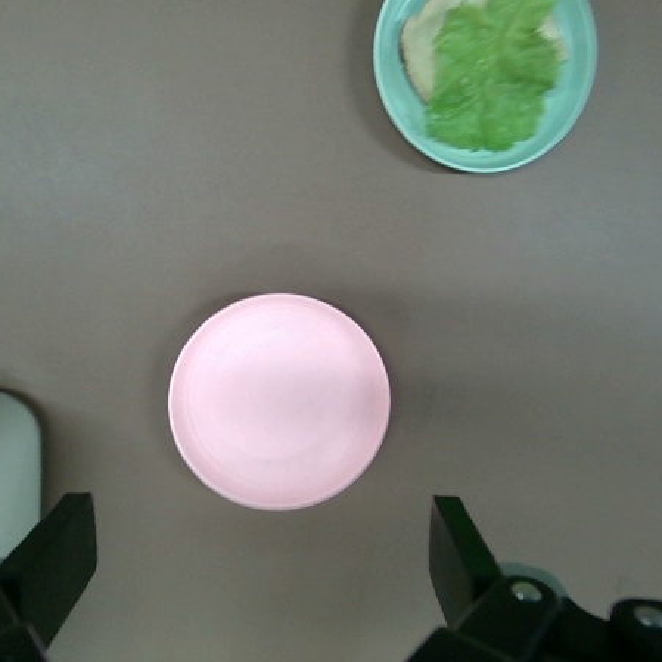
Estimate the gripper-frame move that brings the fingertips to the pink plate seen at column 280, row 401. 0.6 centimetres left, 5.2 centimetres down, 36.9 centimetres forward
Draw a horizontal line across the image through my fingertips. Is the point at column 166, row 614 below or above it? below
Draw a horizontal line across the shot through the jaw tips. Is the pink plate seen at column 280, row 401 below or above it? above
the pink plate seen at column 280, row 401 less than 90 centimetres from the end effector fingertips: yep
